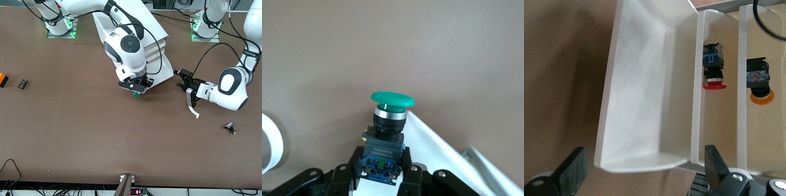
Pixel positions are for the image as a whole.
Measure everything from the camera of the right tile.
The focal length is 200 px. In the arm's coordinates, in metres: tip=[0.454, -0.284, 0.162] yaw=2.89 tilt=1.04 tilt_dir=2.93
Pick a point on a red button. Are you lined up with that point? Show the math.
Red button: at (713, 75)
Where the gripper would land if lowered vertically: (539, 123)
Error right in the image ~ 0.203 m
Error up in the image ~ 0.051 m
Image right, in the arm's axes = (cos(yaw), sin(yaw)) = (cos(2.89), sin(2.89)) = (-0.969, 0.249)
Image up, in the arm's axes = (-sin(yaw), cos(yaw)) = (-0.249, -0.969)
Move = error right * image right + error up * image up = 0.203 * (-0.969, 0.249) + 0.051 * (-0.249, -0.969) = (-0.209, 0.001) m
Goal = tip + move = (0.454, -0.284) + (-0.209, 0.001) = (0.245, -0.283) m
Length of the move = sqrt((-0.209)**2 + 0.001**2) = 0.209 m
Lined up (within 0.02 m)? 0.209 >= 0.02, so no
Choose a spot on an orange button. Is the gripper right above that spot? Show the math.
Orange button: at (760, 85)
Where the gripper would land if lowered vertically: (539, 123)
Error right in the image ~ 0.209 m
Error up in the image ~ 0.035 m
Image right, in the arm's axes = (cos(yaw), sin(yaw)) = (cos(2.89), sin(2.89)) = (-0.969, 0.249)
Image up, in the arm's axes = (-sin(yaw), cos(yaw)) = (-0.249, -0.969)
Move = error right * image right + error up * image up = 0.209 * (-0.969, 0.249) + 0.035 * (-0.249, -0.969) = (-0.211, 0.018) m
Goal = tip + move = (0.454, -0.284) + (-0.211, 0.018) = (0.243, -0.266) m
Length of the move = sqrt((-0.211)**2 + 0.018**2) = 0.212 m
Lined up (within 0.02 m)? 0.212 >= 0.02, so no
